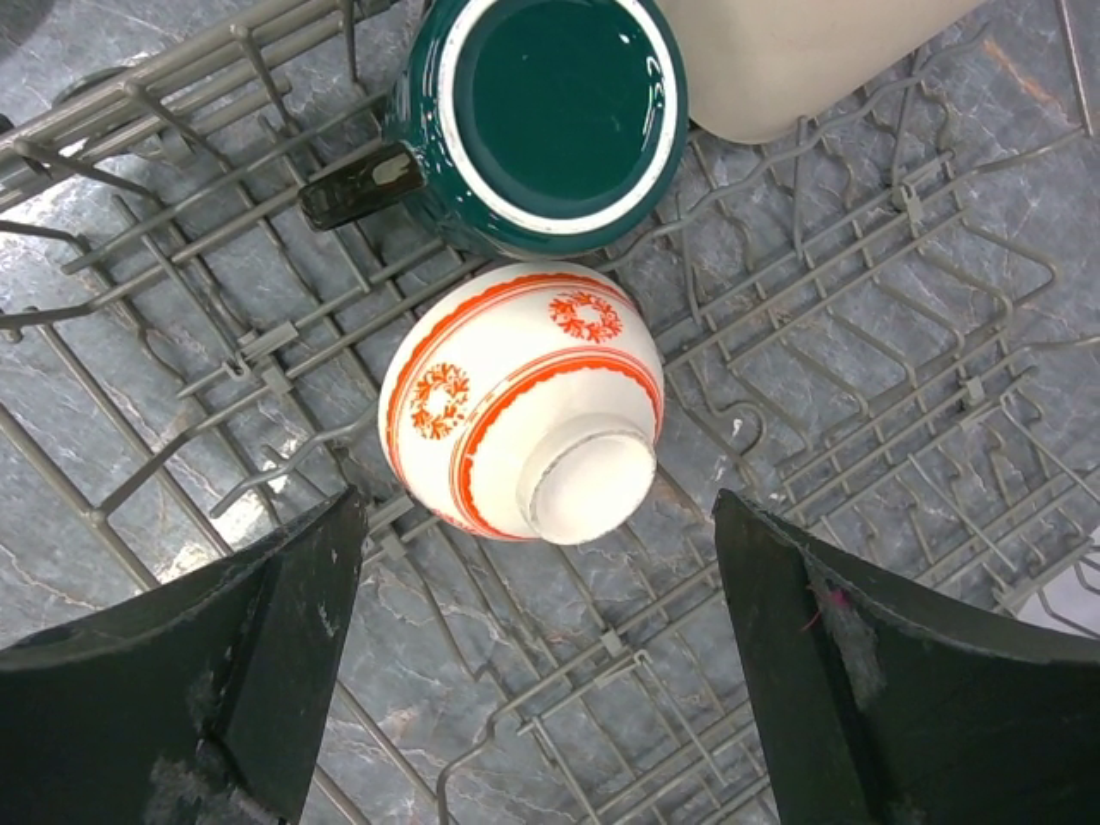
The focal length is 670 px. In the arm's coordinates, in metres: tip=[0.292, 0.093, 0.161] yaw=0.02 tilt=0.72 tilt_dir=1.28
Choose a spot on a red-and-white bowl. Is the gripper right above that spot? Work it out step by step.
Red-and-white bowl: at (516, 404)
Going straight down, the gripper lands at: (484, 439)
Gap right in the picture: about 0.010 m
Gap up in the picture: about 0.011 m
Picture right, in the arm's axes = (cos(yaw), sin(yaw)) = (cos(0.02), sin(0.02)) = (1.000, 0.020)
Picture up, in the arm's axes = (-sin(yaw), cos(yaw)) = (-0.020, 1.000)
Move = gap right * picture right + gap up * picture up = 0.010 * (1.000, 0.020) + 0.011 * (-0.020, 1.000) = (0.010, 0.011) m
Goal = tip + move = (0.292, 0.093) + (0.010, 0.011) = (0.302, 0.104) m
Distance to move = sqrt(0.010^2 + 0.011^2) = 0.015 m
Lined up (within 0.02 m)? 0.015 < 0.02, so yes
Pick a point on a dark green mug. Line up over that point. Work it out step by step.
Dark green mug: at (550, 112)
Going straight down, the gripper lands at: (484, 439)
Gap right in the picture: about 0.018 m
Gap up in the picture: about 0.096 m
Picture right, in the arm's axes = (cos(yaw), sin(yaw)) = (cos(0.02), sin(0.02)) = (1.000, 0.020)
Picture up, in the arm's axes = (-sin(yaw), cos(yaw)) = (-0.020, 1.000)
Move = gap right * picture right + gap up * picture up = 0.018 * (1.000, 0.020) + 0.096 * (-0.020, 1.000) = (0.016, 0.096) m
Goal = tip + move = (0.292, 0.093) + (0.016, 0.096) = (0.308, 0.189) m
Distance to move = sqrt(0.016^2 + 0.096^2) = 0.097 m
Lined up to begin with (within 0.02 m)? 0.097 >= 0.02, so no
